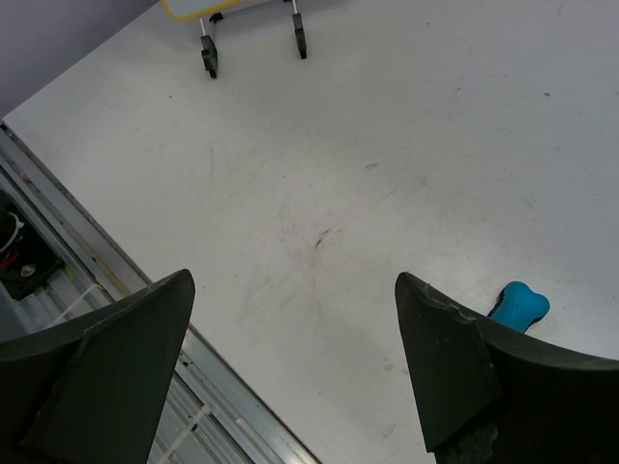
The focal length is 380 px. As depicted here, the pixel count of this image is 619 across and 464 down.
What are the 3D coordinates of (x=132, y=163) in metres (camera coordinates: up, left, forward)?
(0.107, 0.254, 0.542)

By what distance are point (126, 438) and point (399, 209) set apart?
0.369m

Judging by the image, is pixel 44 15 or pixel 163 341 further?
pixel 44 15

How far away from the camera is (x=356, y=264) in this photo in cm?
40.3

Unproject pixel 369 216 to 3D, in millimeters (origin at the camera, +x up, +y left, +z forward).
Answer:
(25, -68, 427)

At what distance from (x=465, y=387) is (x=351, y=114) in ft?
1.520

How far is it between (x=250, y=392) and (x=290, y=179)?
0.250 meters

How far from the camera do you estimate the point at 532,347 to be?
77 millimetres

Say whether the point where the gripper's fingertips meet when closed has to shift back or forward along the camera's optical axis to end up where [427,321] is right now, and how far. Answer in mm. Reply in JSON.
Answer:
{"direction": "back", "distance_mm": 39}

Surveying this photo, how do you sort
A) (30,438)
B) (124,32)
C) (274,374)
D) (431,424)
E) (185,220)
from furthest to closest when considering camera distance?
1. (124,32)
2. (185,220)
3. (274,374)
4. (431,424)
5. (30,438)

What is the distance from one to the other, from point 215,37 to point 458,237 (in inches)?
21.00

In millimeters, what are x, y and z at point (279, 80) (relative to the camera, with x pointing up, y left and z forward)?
(234, 46, 563)

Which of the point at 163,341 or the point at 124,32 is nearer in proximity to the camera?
the point at 163,341

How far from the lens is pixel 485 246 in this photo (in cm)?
38.5

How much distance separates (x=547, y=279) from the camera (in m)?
0.358

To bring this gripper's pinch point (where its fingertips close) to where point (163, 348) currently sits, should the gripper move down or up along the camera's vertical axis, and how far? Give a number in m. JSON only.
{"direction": "down", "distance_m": 0.019}

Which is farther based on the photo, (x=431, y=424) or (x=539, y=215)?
(x=539, y=215)

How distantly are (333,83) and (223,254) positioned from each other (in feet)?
0.952

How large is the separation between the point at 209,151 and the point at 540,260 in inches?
16.56

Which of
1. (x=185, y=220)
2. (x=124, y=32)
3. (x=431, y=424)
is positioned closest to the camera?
(x=431, y=424)

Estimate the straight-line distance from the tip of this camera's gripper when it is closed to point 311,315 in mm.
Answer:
246

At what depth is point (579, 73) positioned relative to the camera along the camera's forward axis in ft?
1.515

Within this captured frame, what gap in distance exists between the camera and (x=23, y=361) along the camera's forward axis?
0.208ft

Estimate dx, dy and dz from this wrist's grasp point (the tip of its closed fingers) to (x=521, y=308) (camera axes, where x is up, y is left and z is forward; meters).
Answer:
(-0.046, -0.193, 0.181)

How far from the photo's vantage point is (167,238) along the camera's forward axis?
0.468m

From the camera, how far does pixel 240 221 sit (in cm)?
45.8

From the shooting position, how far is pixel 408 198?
42.8 centimetres
